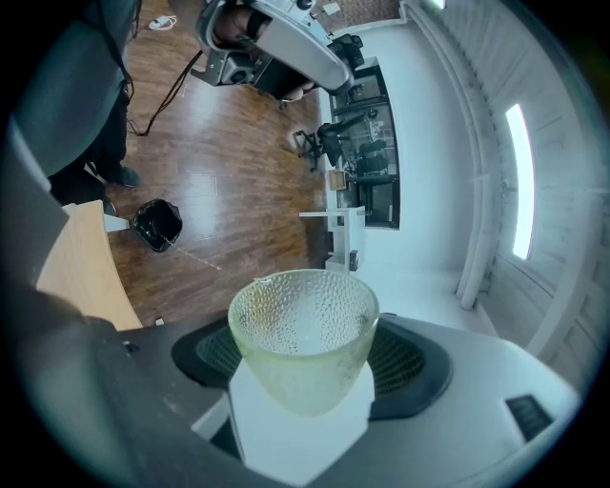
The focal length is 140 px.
Prompt: Range to the spot at x=219, y=234 (meters)? Round it. Number only.
Response: 1.0

Prompt: The spot at x=396, y=125 is how far from the camera (meters)? Round it. Number only.
Response: 1.5

Prompt: How much further from the lens than the spot at x=247, y=281 is the spot at x=410, y=262 (meters)? Round it. Number only.
Response: 0.6

Prompt: Who's closer to the camera, the spot at x=255, y=272 or the spot at x=220, y=268?
Response: spot at x=220, y=268

Prompt: How far away does the spot at x=392, y=142 sit from the point where this was shot (meters)? Round it. Number only.
Response: 1.7

